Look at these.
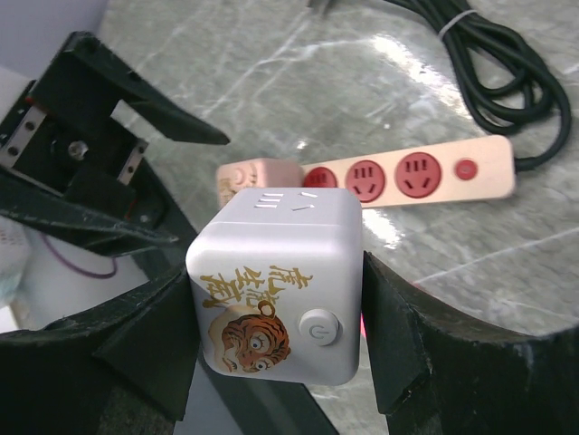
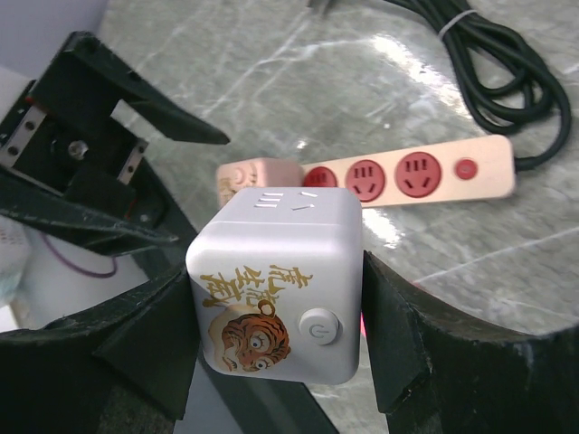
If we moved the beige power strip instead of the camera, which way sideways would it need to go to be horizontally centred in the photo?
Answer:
left
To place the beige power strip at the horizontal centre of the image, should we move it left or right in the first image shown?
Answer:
left
